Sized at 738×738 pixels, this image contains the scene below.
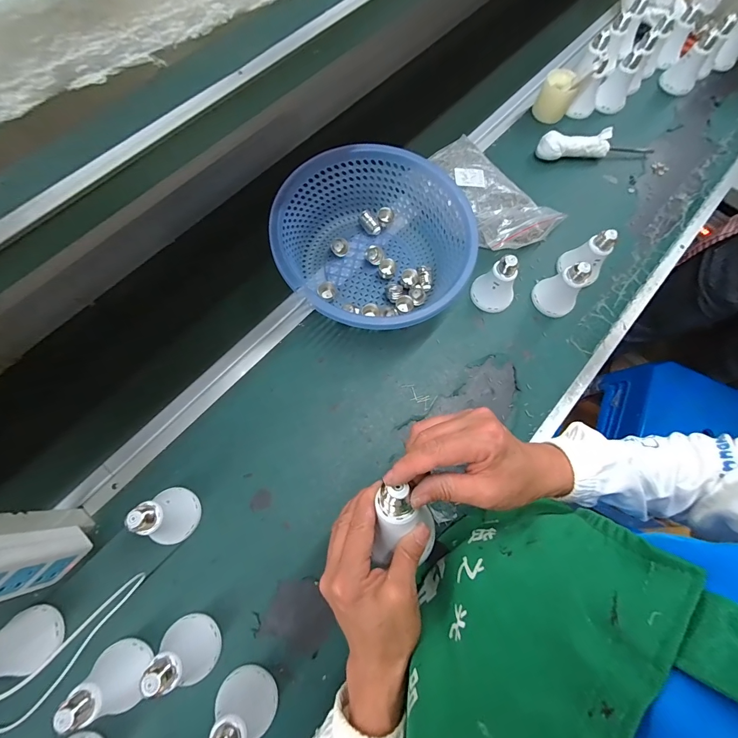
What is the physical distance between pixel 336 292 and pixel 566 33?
1.076 meters

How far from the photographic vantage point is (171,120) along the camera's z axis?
711 millimetres

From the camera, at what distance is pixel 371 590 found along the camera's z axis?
9.80 inches

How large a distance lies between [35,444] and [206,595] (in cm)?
35.6

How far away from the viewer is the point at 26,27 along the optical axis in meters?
0.125

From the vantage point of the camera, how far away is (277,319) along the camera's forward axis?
55.1cm

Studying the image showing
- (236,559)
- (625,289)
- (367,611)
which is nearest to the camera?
(367,611)

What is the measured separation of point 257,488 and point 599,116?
36.69 inches

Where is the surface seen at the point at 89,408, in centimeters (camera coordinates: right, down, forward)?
(-47.6, 6.8, 61.6)

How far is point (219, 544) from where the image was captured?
1.480 feet

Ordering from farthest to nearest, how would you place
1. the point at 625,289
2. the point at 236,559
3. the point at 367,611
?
the point at 625,289
the point at 236,559
the point at 367,611

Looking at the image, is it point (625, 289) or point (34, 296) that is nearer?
point (34, 296)

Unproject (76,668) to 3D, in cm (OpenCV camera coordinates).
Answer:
(-32.2, 33.0, 39.8)

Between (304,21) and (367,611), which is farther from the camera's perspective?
(304,21)

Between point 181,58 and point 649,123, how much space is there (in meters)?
0.934

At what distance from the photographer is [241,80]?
75.1 centimetres

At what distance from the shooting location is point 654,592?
165 millimetres

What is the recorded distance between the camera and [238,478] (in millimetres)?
478

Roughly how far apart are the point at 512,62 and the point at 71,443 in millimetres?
1288

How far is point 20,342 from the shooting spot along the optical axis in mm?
509

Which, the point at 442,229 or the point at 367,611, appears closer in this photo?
the point at 367,611

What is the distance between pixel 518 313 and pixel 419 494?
1.339ft

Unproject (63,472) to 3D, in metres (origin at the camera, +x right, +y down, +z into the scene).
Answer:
(-0.472, 0.159, 0.558)
